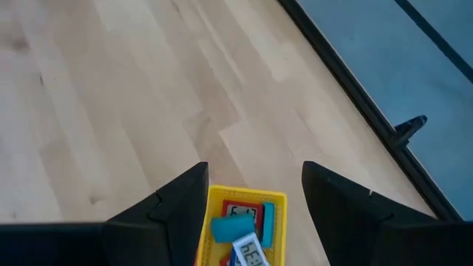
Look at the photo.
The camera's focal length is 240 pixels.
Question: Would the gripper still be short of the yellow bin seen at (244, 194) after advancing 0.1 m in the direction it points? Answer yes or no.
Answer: yes

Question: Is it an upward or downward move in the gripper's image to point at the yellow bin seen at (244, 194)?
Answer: down

